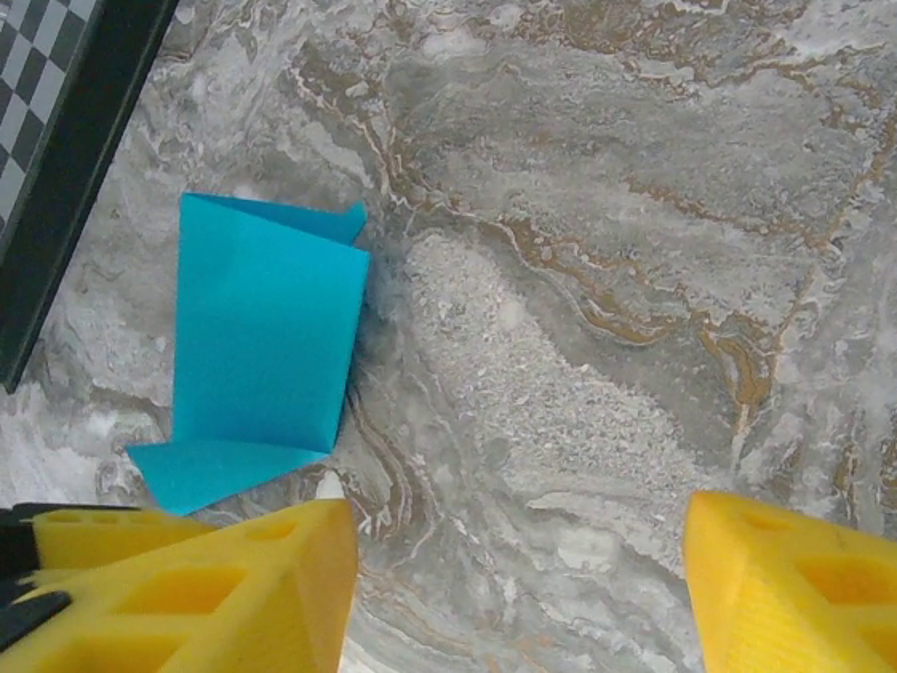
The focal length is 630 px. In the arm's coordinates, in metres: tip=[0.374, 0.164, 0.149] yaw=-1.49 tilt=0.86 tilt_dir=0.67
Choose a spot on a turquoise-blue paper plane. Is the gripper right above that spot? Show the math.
Turquoise-blue paper plane: at (272, 274)
Going straight down, the gripper lands at: (740, 478)
Error right in the image ≈ -0.184 m
Error up in the image ≈ 0.089 m
Image right, in the arm's axes = (cos(yaw), sin(yaw)) = (cos(-1.49), sin(-1.49)) = (0.081, -0.997)
Image up, in the arm's axes = (-sin(yaw), cos(yaw)) = (0.997, 0.081)
Move = error right * image right + error up * image up = -0.184 * (0.081, -0.997) + 0.089 * (0.997, 0.081) = (0.074, 0.191) m
Target = tip + move = (0.374, 0.164) + (0.074, 0.191) = (0.448, 0.355) m
Length of the move = sqrt(0.074^2 + 0.191^2) = 0.205 m
Lined up (within 0.02 m)? 0.205 >= 0.02, so no
